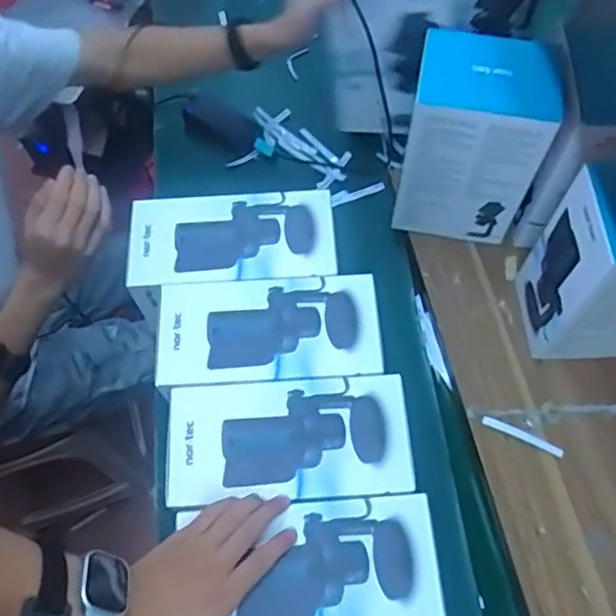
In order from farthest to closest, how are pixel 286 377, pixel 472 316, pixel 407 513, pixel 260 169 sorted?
pixel 260 169
pixel 472 316
pixel 286 377
pixel 407 513

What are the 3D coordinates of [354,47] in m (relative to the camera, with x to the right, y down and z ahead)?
(0.058, -0.326, 0.767)

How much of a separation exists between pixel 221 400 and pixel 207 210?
0.227 m

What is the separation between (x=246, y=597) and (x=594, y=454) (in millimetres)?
428

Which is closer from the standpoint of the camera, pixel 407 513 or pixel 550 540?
pixel 407 513

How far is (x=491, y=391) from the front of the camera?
0.726 m

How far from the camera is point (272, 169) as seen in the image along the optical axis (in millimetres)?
914

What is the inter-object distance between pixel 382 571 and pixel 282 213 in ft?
1.280

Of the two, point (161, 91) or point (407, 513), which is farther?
point (161, 91)

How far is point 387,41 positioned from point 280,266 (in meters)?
0.322

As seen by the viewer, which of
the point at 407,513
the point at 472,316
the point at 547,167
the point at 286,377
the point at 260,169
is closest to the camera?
the point at 407,513

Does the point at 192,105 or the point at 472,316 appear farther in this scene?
the point at 192,105

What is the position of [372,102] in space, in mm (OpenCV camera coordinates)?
(87, -276, 824)

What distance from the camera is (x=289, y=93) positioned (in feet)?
3.311

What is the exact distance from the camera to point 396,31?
746 millimetres

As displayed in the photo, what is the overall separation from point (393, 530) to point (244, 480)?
14.4 cm

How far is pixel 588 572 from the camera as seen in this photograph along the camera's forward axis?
0.636 meters

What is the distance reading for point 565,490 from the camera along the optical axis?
2.244 feet

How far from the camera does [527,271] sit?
2.457ft

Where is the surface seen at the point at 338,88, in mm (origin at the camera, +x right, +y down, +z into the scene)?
(40, -293, 817)

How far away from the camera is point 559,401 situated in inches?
28.35

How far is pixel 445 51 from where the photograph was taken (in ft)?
2.149

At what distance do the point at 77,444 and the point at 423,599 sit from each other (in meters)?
0.750
